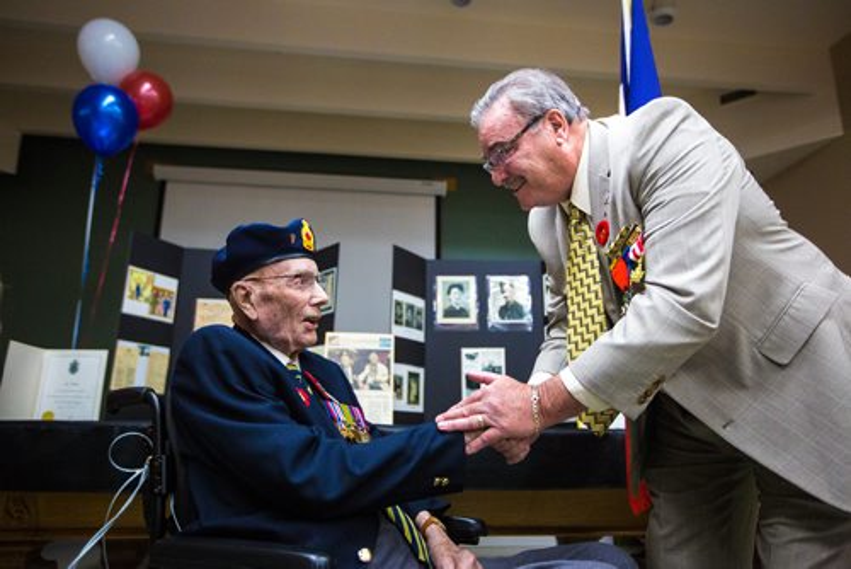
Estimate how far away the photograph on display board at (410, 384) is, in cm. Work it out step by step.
Opposite edges: (408, 364), (408, 412)
True size ≈ 21.5 cm
Size in pixels = 412 − 364 = 48 px
Focal length ≈ 640 px
Depth = focal length × true size ÷ size in pixels = 640 × 21.5 ÷ 48 = 286.7 cm
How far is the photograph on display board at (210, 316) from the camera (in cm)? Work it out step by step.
Opposite edges: (194, 314), (232, 314)
True size ≈ 16.6 cm
Size in pixels = 232 − 194 = 38 px
Depth = focal length × true size ÷ size in pixels = 640 × 16.6 ÷ 38 = 279.6 cm
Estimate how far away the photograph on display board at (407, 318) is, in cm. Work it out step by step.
Opposite edges: (408, 293), (407, 339)
True size ≈ 20.9 cm
Size in pixels = √((408 − 407)² + (339 − 293)²) = 46 px
Depth = focal length × true size ÷ size in pixels = 640 × 20.9 ÷ 46 = 290.8 cm
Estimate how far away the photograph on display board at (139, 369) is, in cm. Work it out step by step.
Opposite edges: (112, 363), (168, 372)
True size ≈ 23.3 cm
Size in pixels = √((168 − 112)² + (372 − 363)²) = 57 px
Depth = focal length × true size ÷ size in pixels = 640 × 23.3 ÷ 57 = 261.6 cm
